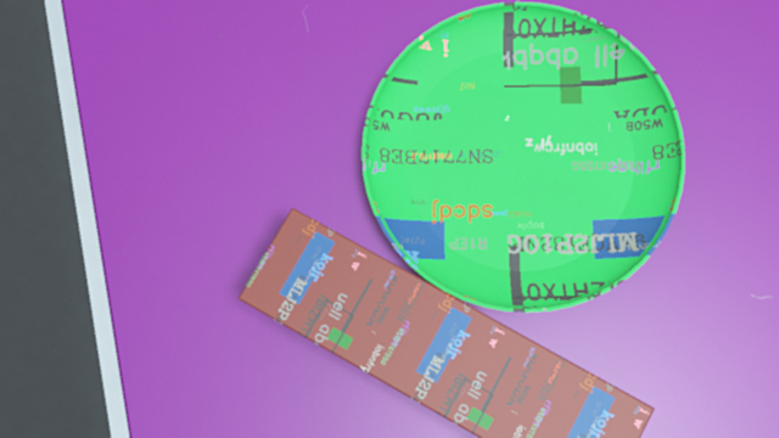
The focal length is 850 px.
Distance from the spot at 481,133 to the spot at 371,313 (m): 0.118
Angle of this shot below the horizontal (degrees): 79
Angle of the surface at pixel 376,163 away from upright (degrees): 56
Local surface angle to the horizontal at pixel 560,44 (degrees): 22
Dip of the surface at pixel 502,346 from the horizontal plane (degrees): 0
